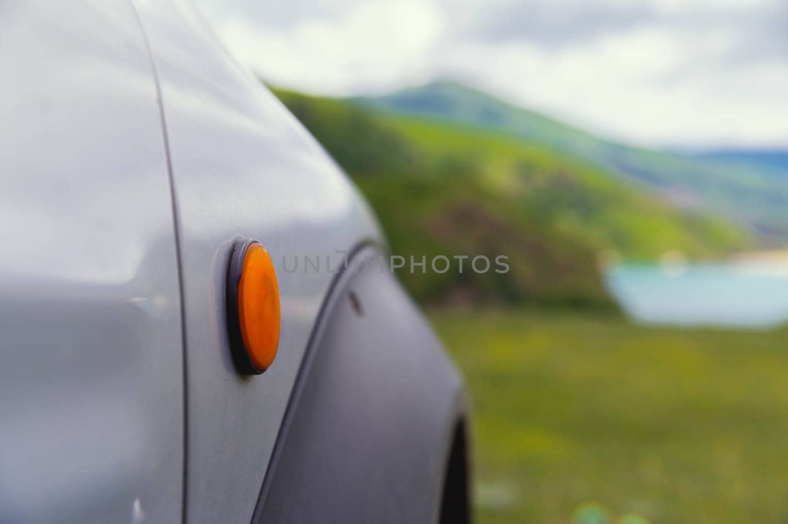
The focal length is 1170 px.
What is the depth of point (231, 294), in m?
0.565
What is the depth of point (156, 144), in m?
0.538
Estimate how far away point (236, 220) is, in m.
0.587
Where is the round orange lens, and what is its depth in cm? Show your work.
Pixel: (258, 307)
Edge pixels: (255, 242), (262, 368)
Apparent span = √((262 - 255)² + (368 - 242)²) = 126 px
Actual span ≈ 6.3 cm
Depth = focal length · actual span / apparent span = 1170 · 6.3 / 126 = 58.5 cm
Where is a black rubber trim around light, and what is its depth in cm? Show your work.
Pixel: (233, 309)
Edge pixels: (235, 243), (241, 374)
Apparent span = √((241 - 235)² + (374 - 243)²) = 131 px
Actual span ≈ 6.3 cm
Depth = focal length · actual span / apparent span = 1170 · 6.3 / 131 = 56.3 cm
